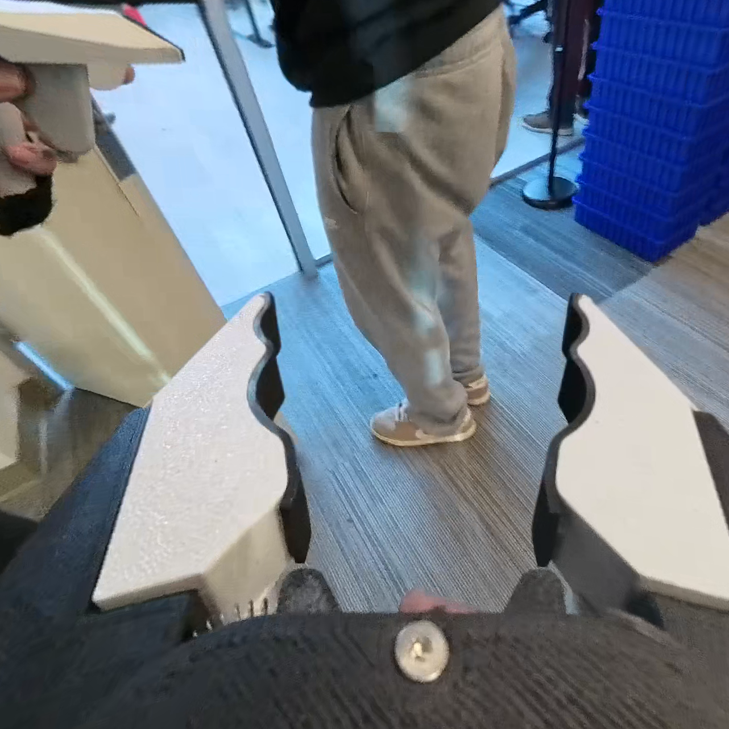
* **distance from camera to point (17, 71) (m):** 0.19
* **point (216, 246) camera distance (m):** 2.15
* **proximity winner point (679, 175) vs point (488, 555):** point (488, 555)
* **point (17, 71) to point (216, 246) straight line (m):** 2.07
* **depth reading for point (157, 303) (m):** 1.22
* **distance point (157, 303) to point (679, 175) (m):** 1.55
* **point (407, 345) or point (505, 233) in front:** point (407, 345)
